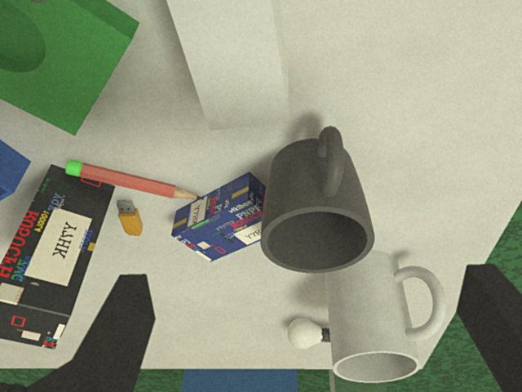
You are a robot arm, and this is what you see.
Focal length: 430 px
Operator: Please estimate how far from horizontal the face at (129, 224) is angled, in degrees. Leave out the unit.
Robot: 0
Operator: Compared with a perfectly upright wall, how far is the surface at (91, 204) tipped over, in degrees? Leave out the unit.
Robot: 0
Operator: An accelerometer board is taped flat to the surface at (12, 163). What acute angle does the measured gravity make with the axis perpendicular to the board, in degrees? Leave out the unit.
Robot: 90
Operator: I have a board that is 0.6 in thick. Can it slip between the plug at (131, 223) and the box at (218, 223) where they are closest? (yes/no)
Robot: Yes.
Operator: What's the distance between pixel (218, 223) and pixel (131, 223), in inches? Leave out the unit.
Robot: 3.1
